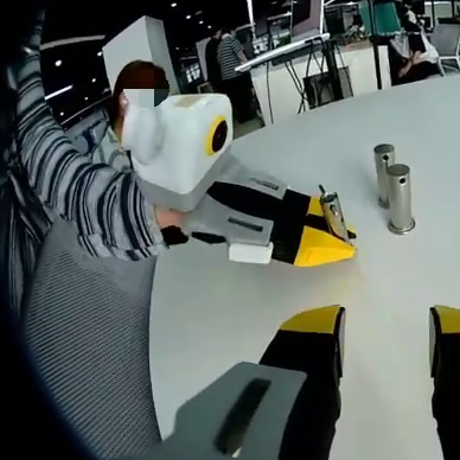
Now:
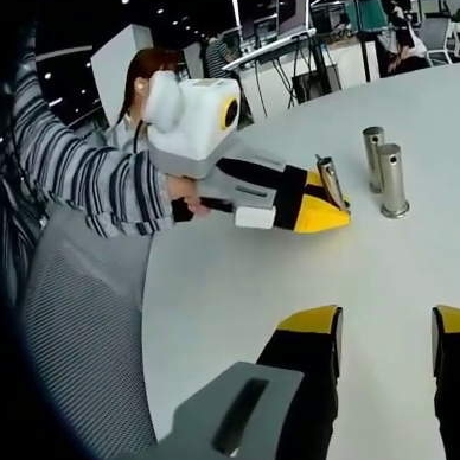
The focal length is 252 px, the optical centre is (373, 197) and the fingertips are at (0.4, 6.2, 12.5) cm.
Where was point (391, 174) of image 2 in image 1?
[399, 194]
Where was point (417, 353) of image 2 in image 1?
[416, 358]
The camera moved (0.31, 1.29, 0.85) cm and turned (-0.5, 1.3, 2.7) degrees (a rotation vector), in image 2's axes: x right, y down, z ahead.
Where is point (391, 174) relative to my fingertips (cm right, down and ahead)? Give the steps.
Match in image 1: (399, 194)
Lens distortion: small
Without the rotation = (399, 194) rotated by (0.5, -1.3, -2.7) degrees = (393, 191)
Disparity in y = 191 - 174 = 17 px
Pixels from centre = 191 - 197 = -6 px
Depth = (focal length * move down - pixels from centre * move ahead) / disparity = (252 * 1.29 - (-6) * 0.85) / 17 = (325.08 - (-5.1)) / 17 = 330.18 / 17 = 19.4 cm
Right of the camera = (x - centre x) * depth / focal length = (391 - 373) * 19.4 / 252 = 1.4 cm
Down from the camera = (y - centre y) * depth / focal length = (174 - 197) * 19.4 / 252 = -1.8 cm
From the fingertips = (right, down, depth) - fingertips = (1.4, -1.8, 19.4) - (0.4, 6.2, 12.5) = (1.0, -8.0, 6.9) cm
Between the fingers? no
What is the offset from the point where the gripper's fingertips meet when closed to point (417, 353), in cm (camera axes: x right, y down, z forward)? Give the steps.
Match in image 1: (416, 358)
Lens distortion: too large to triangulate
Estimated depth ~ 13.3 cm
Right of the camera ~ 2.8 cm
Down from the camera ~ 9.7 cm
From the fingertips = (right, down, depth) - fingertips = (2.8, 9.7, 13.3) - (0.4, 6.2, 12.5) = (2.4, 3.5, 0.8) cm
Between the fingers? no
